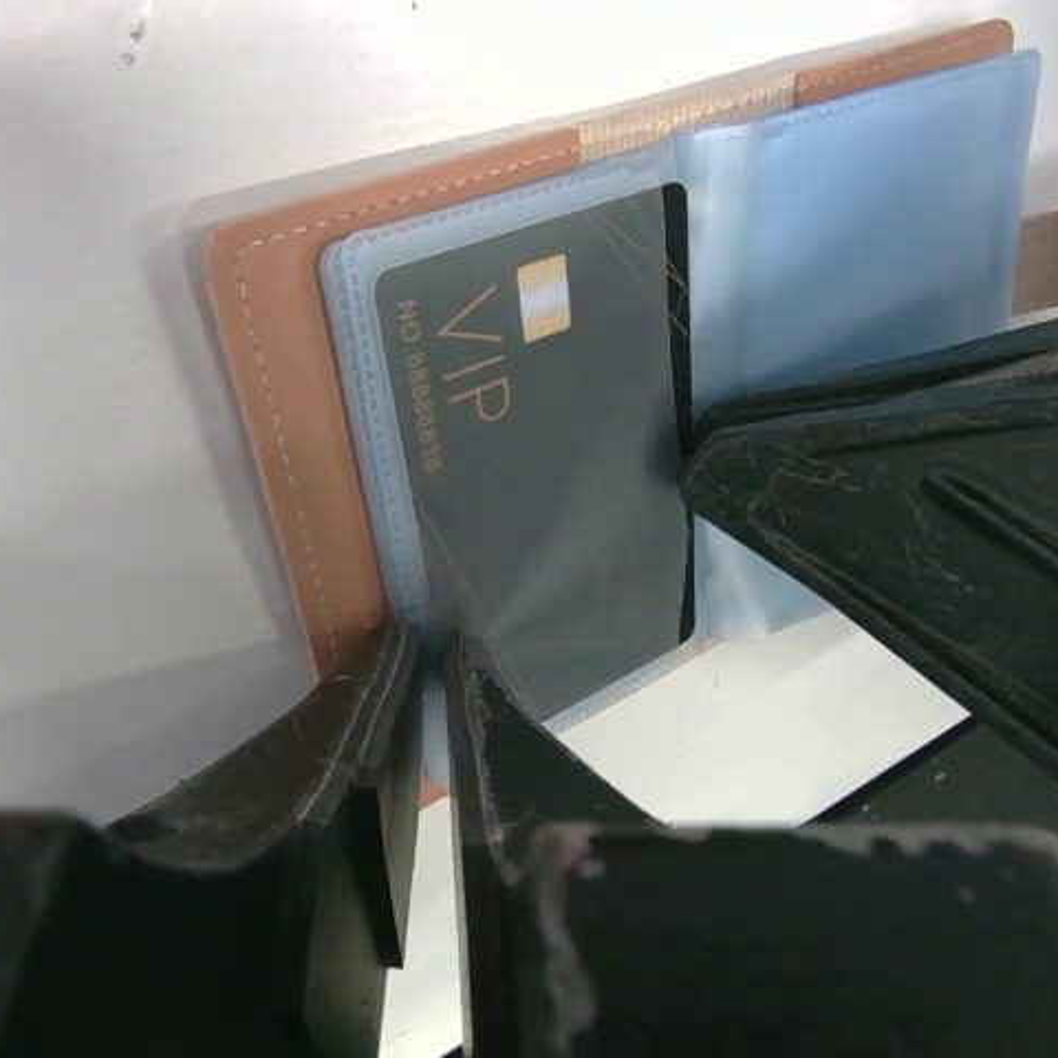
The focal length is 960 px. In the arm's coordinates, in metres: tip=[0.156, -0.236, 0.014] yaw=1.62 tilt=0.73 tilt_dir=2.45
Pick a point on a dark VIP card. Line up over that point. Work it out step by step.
Dark VIP card: at (534, 320)
Going straight down, the gripper lands at: (421, 639)
Error right in the image ≈ 0.018 m
Error up in the image ≈ 0.048 m
Image right, in the arm's axes = (cos(yaw), sin(yaw)) = (cos(1.62), sin(1.62)) = (-0.049, 0.999)
Image up, in the arm's axes = (-sin(yaw), cos(yaw)) = (-0.999, -0.049)
Move = error right × image right + error up × image up = 0.018 × (-0.049, 0.999) + 0.048 × (-0.999, -0.049) = (-0.049, 0.016) m
Goal = tip + move = (0.156, -0.236) + (-0.049, 0.016) = (0.107, -0.220) m
Distance to move = √((-0.049)² + 0.016²) = 0.052 m
Lined up already (within 0.02 m)? 0.052 ≥ 0.02, so no
